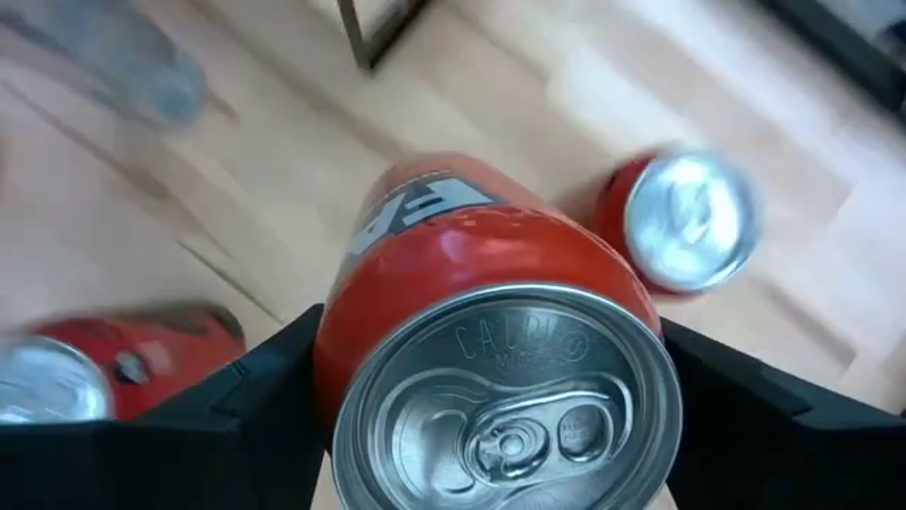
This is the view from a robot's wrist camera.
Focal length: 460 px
[request] Which would be closer to the fingertips, the red cola can located at (x=496, y=376) or the red Coke can located at (x=674, y=217)? Use a full sentence.
[reply] Relative to the fingertips, the closer of the red cola can located at (x=496, y=376) and the red Coke can located at (x=674, y=217) is the red cola can.
